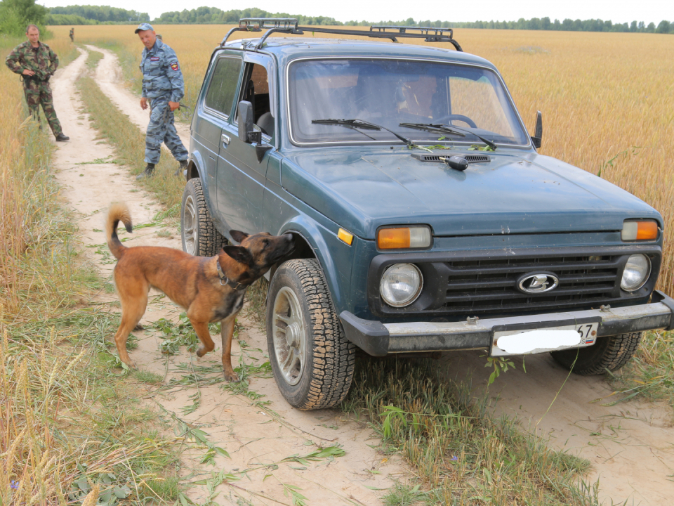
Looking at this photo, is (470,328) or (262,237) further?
(262,237)

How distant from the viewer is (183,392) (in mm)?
3740

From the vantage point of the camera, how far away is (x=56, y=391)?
339 centimetres

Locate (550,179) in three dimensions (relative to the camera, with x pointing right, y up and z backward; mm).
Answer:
(1308, 449, -3570)

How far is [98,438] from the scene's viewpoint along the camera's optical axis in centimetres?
295

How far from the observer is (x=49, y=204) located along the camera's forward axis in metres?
7.13

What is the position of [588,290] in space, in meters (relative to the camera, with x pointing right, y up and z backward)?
(1.36, -0.20, -3.16)

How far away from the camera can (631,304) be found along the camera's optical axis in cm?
335

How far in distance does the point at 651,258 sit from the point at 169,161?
342 inches

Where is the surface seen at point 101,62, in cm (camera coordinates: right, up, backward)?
(-1342, 1086, -3325)

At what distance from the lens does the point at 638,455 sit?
3.21 m

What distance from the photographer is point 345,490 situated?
9.29ft

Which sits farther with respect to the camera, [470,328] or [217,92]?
[217,92]

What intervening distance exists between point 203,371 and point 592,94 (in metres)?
11.1

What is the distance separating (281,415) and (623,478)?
1.88 m

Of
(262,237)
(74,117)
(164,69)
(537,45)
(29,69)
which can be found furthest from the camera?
(537,45)

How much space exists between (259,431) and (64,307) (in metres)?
2.35

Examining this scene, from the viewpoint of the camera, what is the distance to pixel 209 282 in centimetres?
372

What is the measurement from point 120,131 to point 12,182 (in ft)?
25.0

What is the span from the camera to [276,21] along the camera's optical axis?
16.2 feet

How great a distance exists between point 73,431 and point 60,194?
20.5 ft

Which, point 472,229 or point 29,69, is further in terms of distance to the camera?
point 29,69

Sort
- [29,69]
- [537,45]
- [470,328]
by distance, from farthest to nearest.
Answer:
[537,45] > [29,69] > [470,328]
